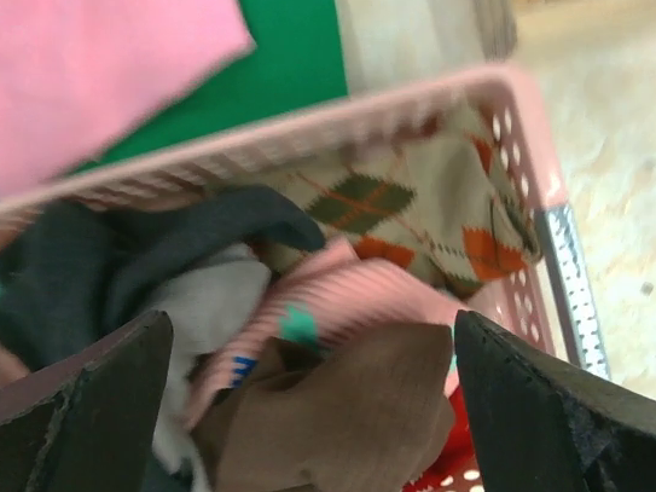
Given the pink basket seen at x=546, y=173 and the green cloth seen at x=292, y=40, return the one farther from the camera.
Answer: The green cloth
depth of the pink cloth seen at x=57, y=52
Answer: 0.274 m
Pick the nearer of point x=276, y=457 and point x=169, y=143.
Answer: Point x=276, y=457
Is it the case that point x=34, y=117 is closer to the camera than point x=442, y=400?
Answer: No
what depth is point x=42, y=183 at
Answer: 0.287 m
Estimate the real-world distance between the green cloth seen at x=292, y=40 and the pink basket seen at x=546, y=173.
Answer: 0.150 m
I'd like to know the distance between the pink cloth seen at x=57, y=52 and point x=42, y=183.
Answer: 0.071 m
